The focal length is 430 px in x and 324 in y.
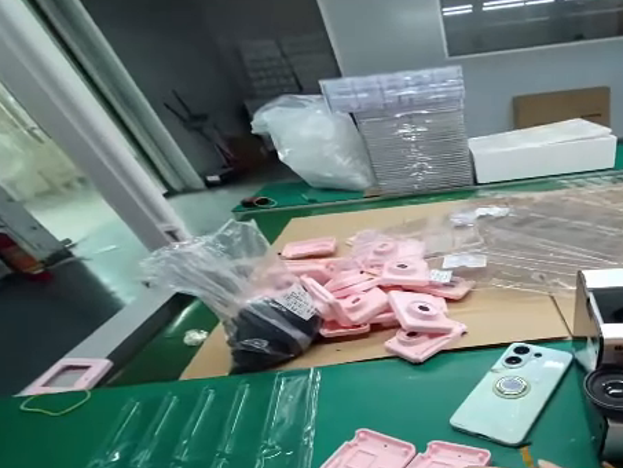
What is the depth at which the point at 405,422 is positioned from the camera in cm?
38.6

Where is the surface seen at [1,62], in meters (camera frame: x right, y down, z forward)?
(-0.374, -0.271, 0.862)

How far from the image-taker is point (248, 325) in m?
0.56

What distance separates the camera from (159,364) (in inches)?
30.29

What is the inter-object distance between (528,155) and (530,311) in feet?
2.59

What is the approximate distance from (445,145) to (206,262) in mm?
851

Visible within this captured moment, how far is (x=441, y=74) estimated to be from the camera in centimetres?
111.0

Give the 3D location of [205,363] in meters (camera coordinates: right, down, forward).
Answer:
(-0.145, 0.234, 0.638)

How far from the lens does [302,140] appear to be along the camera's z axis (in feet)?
4.67

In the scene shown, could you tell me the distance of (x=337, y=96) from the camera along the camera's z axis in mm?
1181

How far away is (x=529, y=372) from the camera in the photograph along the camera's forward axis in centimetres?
38.8

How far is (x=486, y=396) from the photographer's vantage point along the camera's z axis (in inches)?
14.87

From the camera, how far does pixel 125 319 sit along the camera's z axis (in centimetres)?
92.5

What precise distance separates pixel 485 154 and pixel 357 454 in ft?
3.52

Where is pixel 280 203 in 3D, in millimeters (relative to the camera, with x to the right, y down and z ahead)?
(-77, -110, 1527)
